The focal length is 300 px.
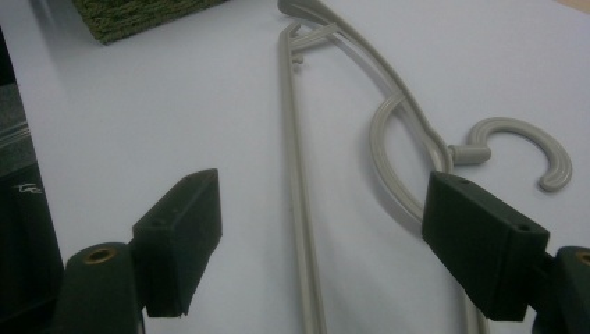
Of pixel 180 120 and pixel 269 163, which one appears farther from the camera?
pixel 180 120

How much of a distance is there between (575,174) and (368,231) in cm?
14.6

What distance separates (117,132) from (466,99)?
0.897ft

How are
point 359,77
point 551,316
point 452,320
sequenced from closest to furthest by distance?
point 551,316
point 452,320
point 359,77

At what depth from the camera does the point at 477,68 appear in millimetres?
262

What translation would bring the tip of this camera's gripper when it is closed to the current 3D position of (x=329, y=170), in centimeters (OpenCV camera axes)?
(1.4, -0.4, 9.1)

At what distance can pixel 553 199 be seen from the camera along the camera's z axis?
0.186 meters

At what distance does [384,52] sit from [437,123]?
3.66 inches

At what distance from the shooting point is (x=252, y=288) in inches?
6.32

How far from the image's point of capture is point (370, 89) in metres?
0.248

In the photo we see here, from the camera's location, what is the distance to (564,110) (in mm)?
231

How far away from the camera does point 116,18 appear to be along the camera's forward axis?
0.939 ft

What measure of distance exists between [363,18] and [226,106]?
180mm

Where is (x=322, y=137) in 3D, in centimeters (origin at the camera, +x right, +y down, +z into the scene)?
(2.0, -2.2, 22.0)

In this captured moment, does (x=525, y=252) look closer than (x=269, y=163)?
Yes

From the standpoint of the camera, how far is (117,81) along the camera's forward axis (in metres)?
0.263

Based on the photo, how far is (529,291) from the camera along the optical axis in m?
0.071

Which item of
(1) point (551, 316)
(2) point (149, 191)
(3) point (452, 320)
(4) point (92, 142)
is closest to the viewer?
(1) point (551, 316)

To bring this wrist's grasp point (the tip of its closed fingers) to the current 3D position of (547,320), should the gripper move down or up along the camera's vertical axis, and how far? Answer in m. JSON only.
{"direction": "down", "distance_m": 0.027}

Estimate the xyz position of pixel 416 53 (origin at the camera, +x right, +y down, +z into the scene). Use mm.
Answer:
(112, -104, 276)

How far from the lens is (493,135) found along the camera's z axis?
217 millimetres

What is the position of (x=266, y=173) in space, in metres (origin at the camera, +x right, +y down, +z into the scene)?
(-0.019, 0.004, 0.203)

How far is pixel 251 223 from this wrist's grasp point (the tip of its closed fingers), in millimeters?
83

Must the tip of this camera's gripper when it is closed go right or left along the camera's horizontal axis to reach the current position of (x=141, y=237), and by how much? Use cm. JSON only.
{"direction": "left", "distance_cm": 4.3}

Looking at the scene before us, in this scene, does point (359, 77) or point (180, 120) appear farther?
point (359, 77)

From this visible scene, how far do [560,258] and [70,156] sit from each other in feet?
0.876

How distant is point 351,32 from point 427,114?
4.22 inches
